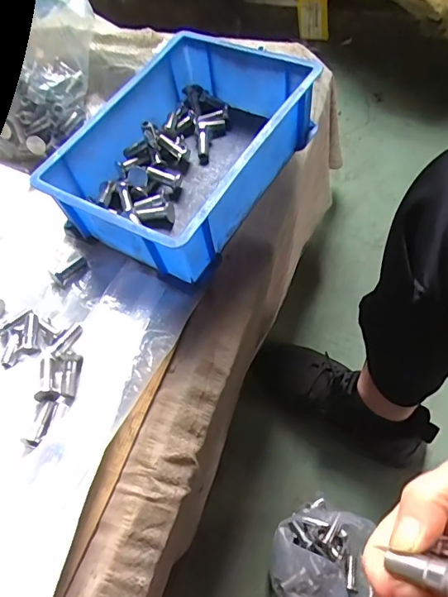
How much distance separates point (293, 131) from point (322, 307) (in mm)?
350

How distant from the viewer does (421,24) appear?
0.855 metres

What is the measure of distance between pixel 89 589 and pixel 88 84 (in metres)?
0.501

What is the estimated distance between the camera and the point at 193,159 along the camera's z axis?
19.31 inches

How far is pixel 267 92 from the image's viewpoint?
0.494 metres

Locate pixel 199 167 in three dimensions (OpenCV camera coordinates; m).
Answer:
(-0.025, -0.135, 0.486)

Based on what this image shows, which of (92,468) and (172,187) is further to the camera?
(172,187)

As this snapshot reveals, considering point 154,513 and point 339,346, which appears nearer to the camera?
point 154,513

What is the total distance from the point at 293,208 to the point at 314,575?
15.91 inches

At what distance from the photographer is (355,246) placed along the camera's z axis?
793mm

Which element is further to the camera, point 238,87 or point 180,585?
point 180,585

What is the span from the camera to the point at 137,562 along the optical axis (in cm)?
34.0

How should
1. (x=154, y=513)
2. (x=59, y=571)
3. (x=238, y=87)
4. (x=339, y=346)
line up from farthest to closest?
(x=339, y=346)
(x=238, y=87)
(x=154, y=513)
(x=59, y=571)

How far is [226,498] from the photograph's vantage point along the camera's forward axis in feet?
2.014

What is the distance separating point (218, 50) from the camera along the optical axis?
0.475m

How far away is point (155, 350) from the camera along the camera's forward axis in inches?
14.83

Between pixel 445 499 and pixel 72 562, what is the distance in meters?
0.253

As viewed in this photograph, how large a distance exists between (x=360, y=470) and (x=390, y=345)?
0.237 m

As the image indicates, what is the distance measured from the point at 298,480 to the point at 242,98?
483 millimetres

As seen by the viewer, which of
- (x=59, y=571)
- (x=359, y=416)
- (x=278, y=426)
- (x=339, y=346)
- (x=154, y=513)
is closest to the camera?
(x=59, y=571)

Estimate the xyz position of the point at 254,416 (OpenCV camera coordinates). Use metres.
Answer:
(0.043, 0.162, 0.650)

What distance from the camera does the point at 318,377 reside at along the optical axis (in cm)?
61.7

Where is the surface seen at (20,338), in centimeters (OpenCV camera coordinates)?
(-17.4, 3.4, 40.3)
